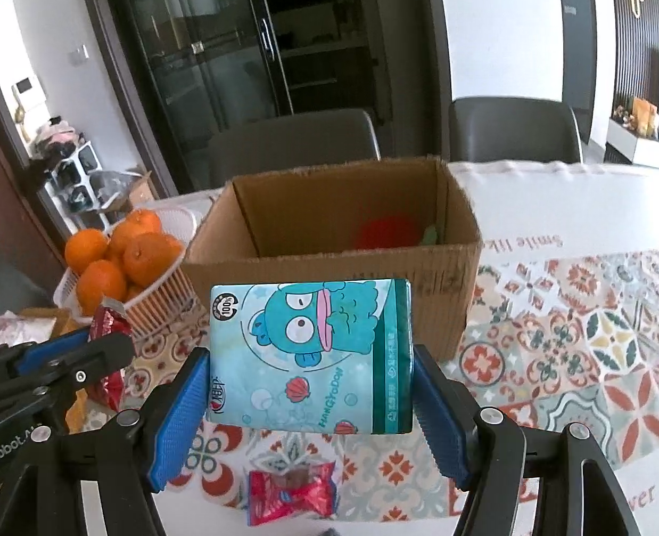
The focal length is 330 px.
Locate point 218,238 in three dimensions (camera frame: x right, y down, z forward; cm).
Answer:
(-10.8, -2.9, 30.7)

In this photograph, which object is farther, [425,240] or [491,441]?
[425,240]

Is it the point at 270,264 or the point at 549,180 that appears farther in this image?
the point at 549,180

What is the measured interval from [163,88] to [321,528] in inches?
69.96

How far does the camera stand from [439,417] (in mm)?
80

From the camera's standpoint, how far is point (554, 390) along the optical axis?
255 mm

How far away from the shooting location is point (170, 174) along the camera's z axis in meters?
1.632

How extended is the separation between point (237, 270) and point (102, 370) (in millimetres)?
133

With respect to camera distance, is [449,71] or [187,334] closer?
[187,334]

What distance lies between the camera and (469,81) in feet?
3.761

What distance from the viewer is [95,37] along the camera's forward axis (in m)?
0.984

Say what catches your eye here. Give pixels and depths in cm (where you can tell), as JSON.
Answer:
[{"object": "box", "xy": [330, 244], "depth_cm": 39.2}, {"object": "pink-red candy wrapper", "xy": [291, 489], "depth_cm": 21.4}, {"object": "tablecloth", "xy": [623, 351]}, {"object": "blue cartoon tissue pack", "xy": [311, 355], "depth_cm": 10.2}]

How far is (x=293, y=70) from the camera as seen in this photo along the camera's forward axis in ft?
5.137

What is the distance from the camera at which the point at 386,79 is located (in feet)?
4.566

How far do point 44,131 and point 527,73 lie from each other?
2.448m

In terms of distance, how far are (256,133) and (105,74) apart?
1.270 m

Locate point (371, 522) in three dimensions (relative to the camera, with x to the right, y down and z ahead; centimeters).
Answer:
(3.8, 20.7, 20.7)

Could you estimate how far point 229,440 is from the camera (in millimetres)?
278
